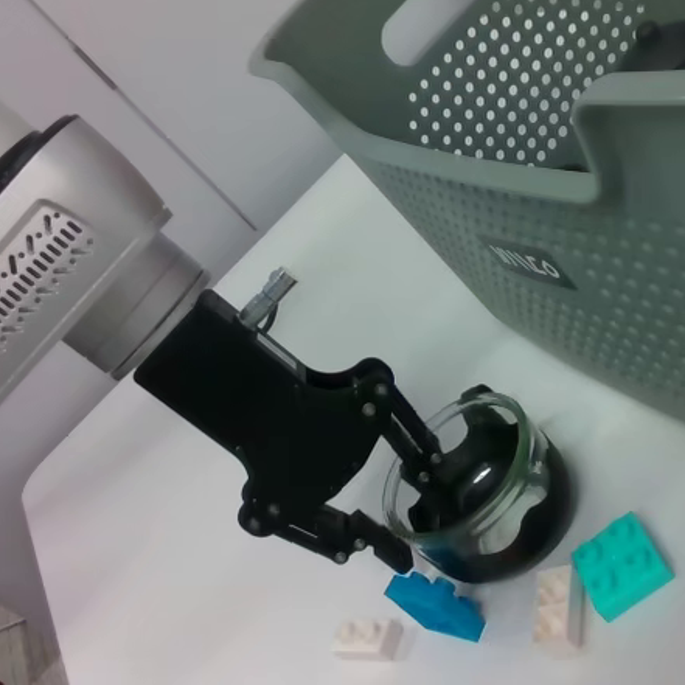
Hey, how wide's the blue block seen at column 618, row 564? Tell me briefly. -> Roughly 3.2cm.
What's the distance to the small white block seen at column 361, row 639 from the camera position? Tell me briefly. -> About 42.9cm from the camera.
